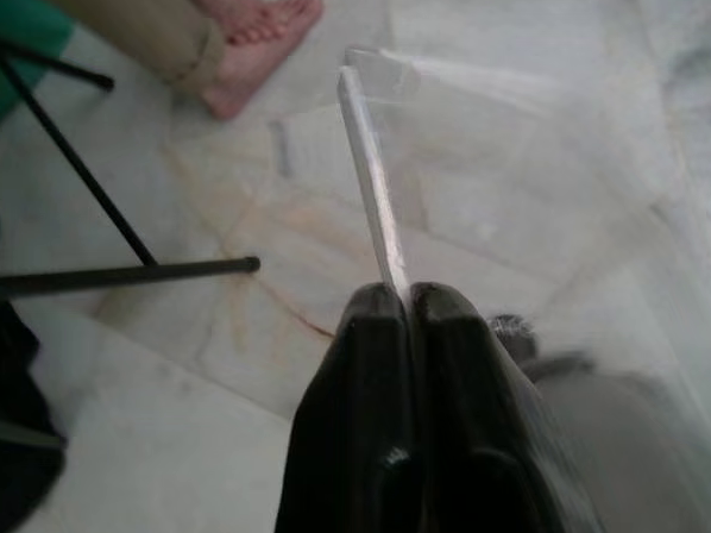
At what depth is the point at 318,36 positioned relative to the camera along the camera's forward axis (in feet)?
2.35

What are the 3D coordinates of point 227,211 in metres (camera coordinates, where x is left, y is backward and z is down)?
(0.191, -0.732, -0.083)

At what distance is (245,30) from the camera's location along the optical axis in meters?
0.68

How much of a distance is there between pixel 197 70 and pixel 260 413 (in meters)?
0.47

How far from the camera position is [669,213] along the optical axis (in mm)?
595

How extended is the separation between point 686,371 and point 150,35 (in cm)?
72.8

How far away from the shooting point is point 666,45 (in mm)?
623

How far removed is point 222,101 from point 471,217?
392mm

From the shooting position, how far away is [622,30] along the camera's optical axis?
24.99 inches

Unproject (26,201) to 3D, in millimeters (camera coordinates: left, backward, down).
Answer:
(568, -848, -112)

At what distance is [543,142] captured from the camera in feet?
2.07

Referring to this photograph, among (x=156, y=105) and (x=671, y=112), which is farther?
(x=156, y=105)

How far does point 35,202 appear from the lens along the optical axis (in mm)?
845

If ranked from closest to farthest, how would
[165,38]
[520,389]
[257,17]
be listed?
[520,389] < [165,38] < [257,17]

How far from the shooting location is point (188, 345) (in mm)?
735

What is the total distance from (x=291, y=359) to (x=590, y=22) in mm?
616

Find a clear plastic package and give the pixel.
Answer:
[494,182]
